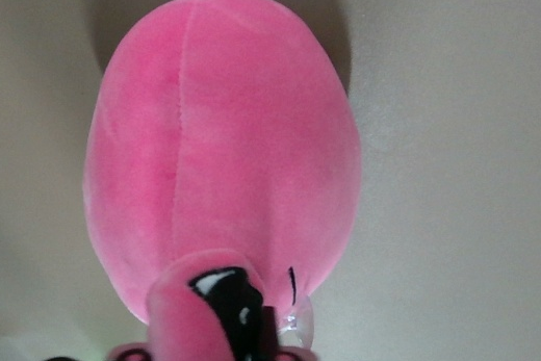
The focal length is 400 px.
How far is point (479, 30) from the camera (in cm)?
20.1
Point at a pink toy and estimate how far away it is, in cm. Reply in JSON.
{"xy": [224, 168], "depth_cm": 14.2}
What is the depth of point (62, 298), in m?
0.482
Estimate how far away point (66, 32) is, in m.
0.239
